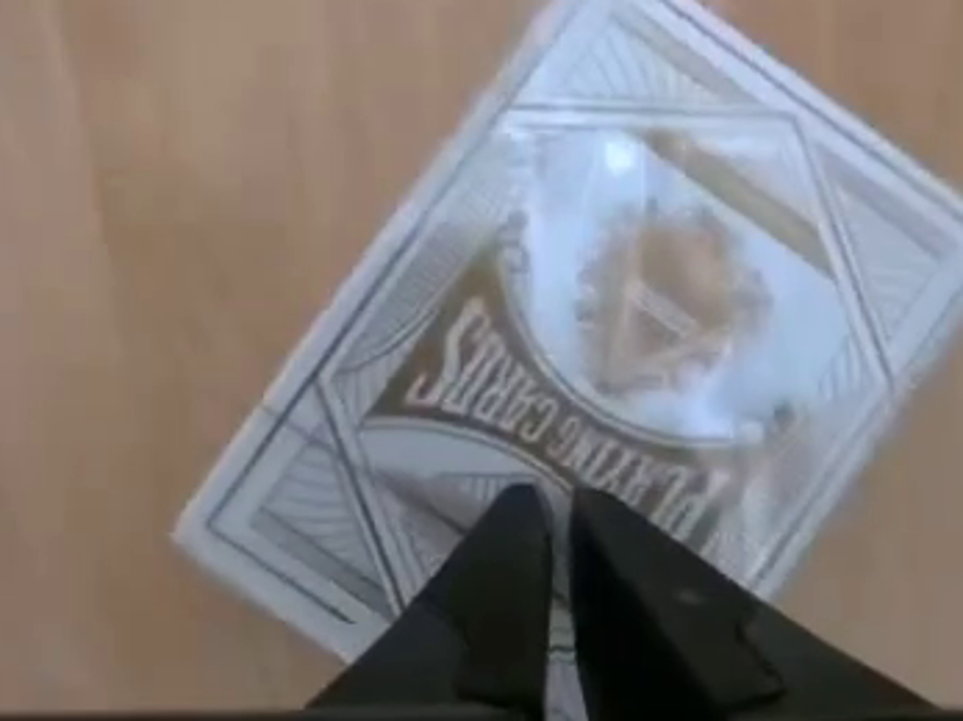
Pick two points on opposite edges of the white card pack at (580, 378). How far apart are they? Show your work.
Physical span: about 7.6 cm
Edges: (380, 234), (810, 544)
Apparent span = sqrt((810 - 380)^2 + (544 - 234)^2) = 530 px
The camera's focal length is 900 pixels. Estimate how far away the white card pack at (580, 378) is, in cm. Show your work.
Distance from the camera = focal length * physical span / apparent span = 900 * 7.6 / 530 = 12.9 cm
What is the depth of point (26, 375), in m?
0.124
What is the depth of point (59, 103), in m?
0.122
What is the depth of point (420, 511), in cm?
12.2
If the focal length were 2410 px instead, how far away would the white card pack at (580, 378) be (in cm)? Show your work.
Distance from the camera = focal length * physical span / apparent span = 2410 * 7.6 / 530 = 34.6 cm
